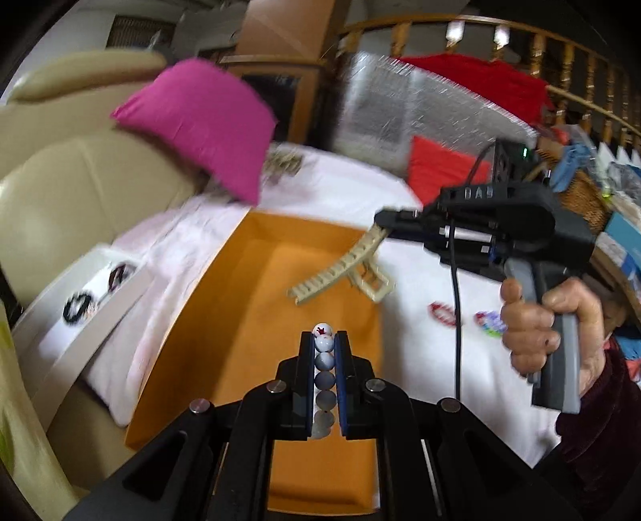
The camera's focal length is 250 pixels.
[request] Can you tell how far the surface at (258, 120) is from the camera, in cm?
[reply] Looks like 54.8 cm.
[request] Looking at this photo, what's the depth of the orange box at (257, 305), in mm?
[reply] Roughly 307 mm from the viewpoint.
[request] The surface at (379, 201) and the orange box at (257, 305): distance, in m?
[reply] My estimate is 0.511 m.
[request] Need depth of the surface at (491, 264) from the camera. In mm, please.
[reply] Its depth is about 181 mm.
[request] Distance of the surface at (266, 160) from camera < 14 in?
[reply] nope
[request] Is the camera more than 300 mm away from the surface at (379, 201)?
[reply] yep
